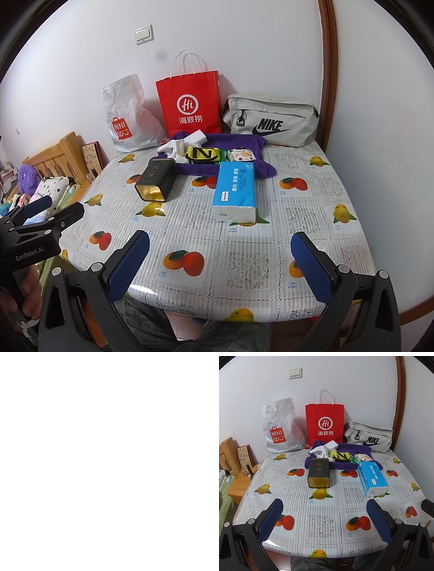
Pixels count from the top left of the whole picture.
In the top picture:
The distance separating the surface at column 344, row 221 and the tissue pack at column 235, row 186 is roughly 28.8 cm.
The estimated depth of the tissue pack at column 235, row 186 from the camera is 36.2 cm.
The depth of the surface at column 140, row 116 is 55.3 cm.
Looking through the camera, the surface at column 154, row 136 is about 63.7 cm away.
